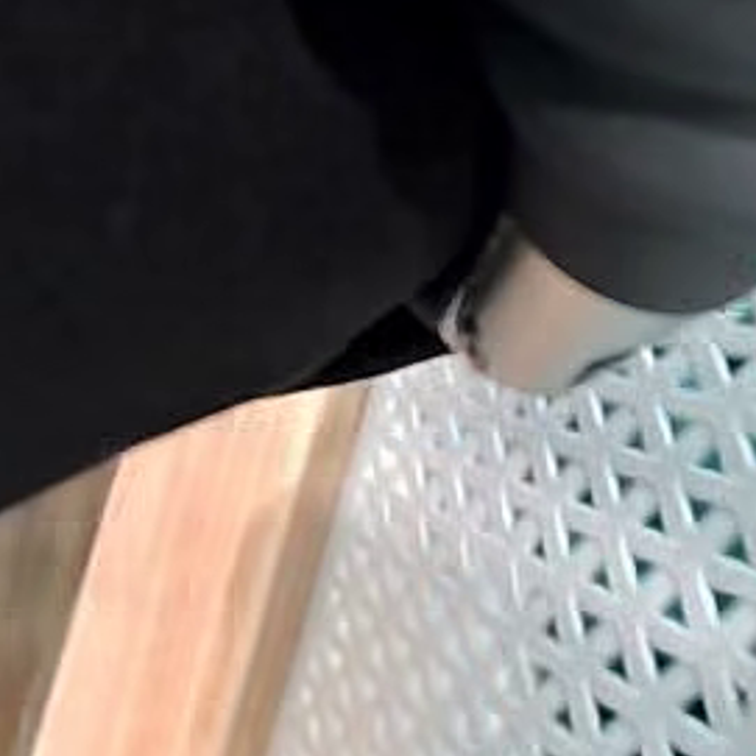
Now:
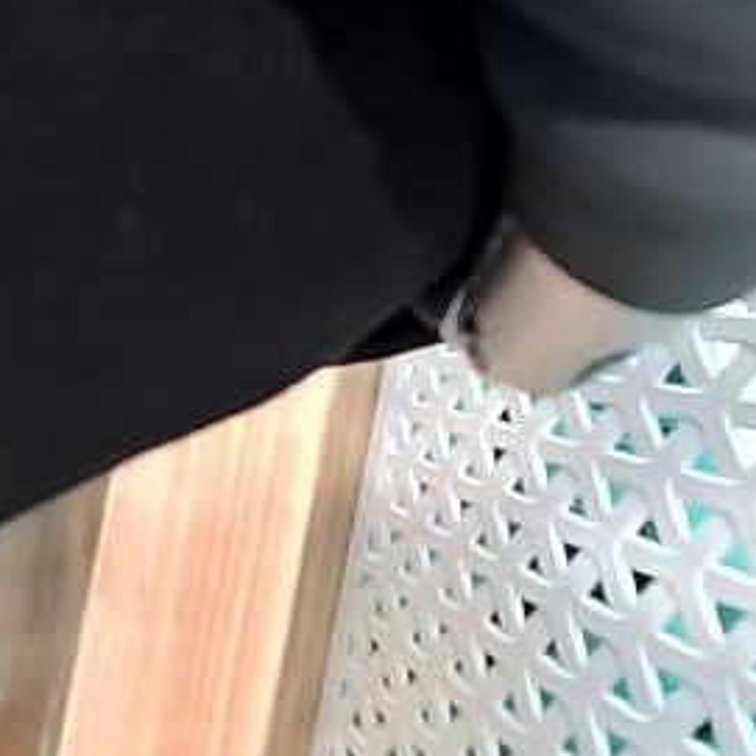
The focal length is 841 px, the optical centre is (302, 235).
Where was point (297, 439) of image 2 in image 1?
[284, 457]
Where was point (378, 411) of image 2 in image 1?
[358, 439]
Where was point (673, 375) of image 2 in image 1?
[641, 437]
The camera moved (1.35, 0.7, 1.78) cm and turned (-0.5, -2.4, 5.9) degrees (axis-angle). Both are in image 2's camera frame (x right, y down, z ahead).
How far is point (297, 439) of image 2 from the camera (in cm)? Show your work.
Same point in image 1: (284, 457)
Lens distortion: small
Without the rotation = (284, 457) rotated by (0.5, 2.4, -5.9) degrees = (342, 448)
Parallax in x = 342 - 297 = 45 px
Pixels from centre = 342 - 302 = 40 px
Depth = (focal length * move right - pixels from centre * move ahead) / parallax = (841 * 1.35 - 40 * 1.78) / 45 = (1135.35 - 71.2) / 45 = 1064.15 / 45 = 23.6 cm
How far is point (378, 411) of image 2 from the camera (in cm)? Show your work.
Same point in image 1: (358, 439)
Lens distortion: small
Without the rotation = (358, 439) rotated by (0.5, 2.4, -5.9) degrees = (414, 423)
Parallax in x = 414 - 378 = 36 px
Pixels from centre = 414 - 302 = 112 px
Depth = (focal length * move right - pixels from centre * move ahead) / parallax = (841 * 1.35 - 112 * 1.78) / 36 = (1135.35 - 199.36) / 36 = 935.99 / 36 = 26.0 cm
